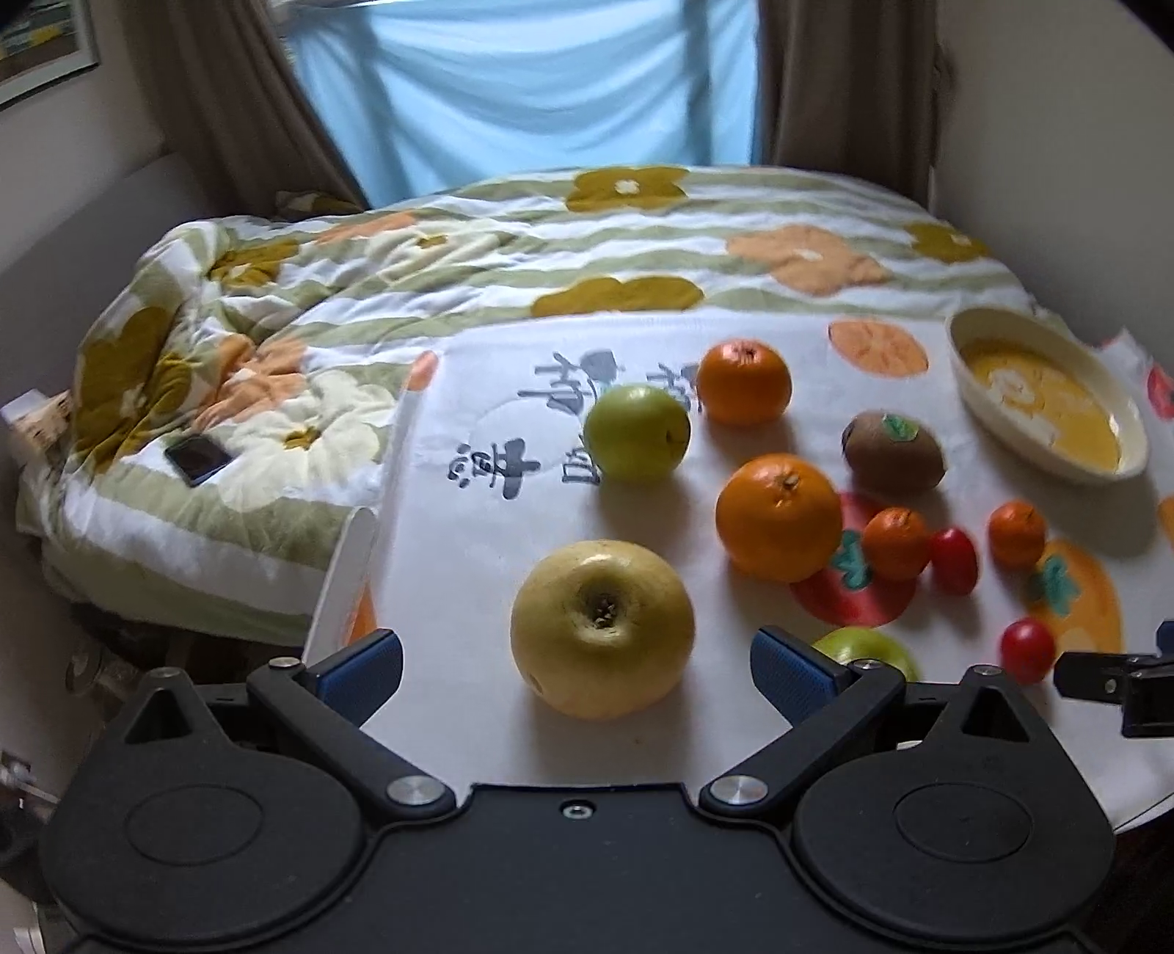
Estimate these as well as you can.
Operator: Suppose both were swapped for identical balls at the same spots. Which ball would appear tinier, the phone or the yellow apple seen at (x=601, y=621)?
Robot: the phone
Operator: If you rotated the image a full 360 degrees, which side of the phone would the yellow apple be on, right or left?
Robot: right
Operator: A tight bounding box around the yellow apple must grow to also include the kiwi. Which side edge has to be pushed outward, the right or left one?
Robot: right
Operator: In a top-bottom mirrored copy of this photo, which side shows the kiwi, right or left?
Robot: right
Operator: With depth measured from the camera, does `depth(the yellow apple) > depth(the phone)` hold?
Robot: no
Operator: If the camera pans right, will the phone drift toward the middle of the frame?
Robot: no
